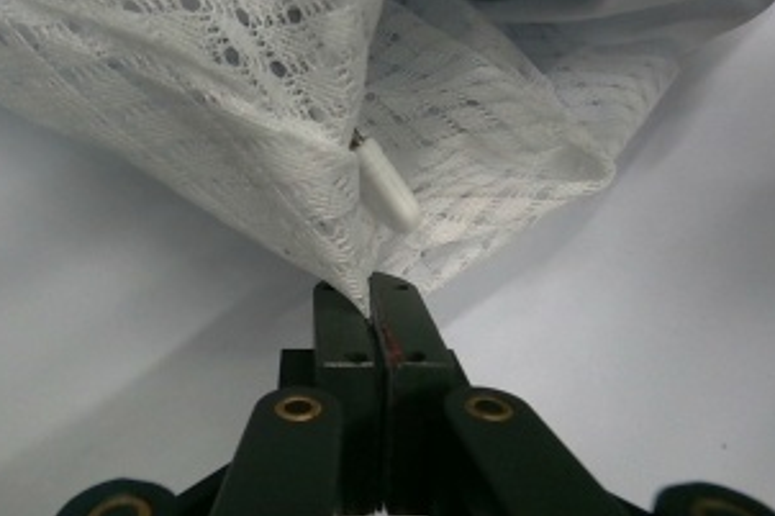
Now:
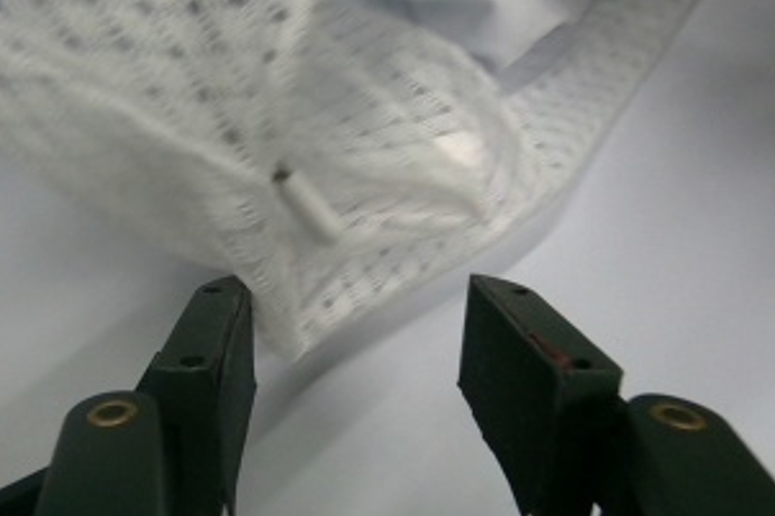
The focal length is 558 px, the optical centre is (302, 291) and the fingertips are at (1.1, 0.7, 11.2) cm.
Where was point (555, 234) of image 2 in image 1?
[580, 237]
